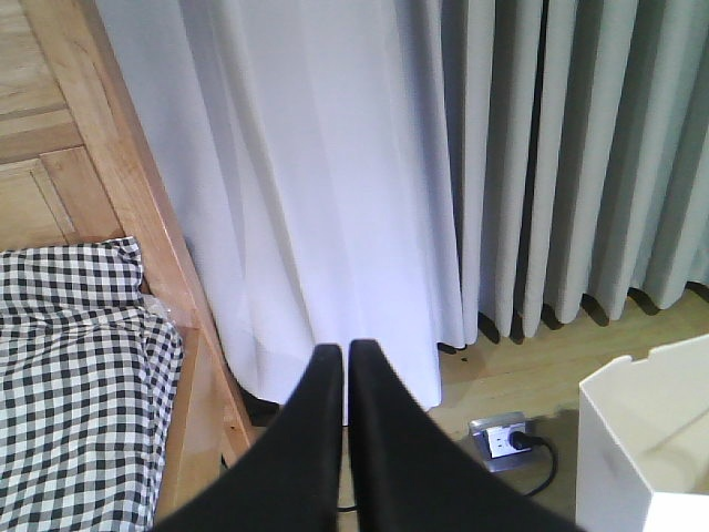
the point at 674,253 observed depth: 126.6 cm.
the point at 225,441/the point at 102,192 farther from lens: The point at 225,441.
the point at 359,284 z-depth: 101.4 cm.
depth reading for the point at 407,146: 90.8 cm.
farther from lens, the point at 481,329 or the point at 413,147: The point at 481,329.
est. distance the point at 481,329 to the point at 102,192: 98.3 cm.
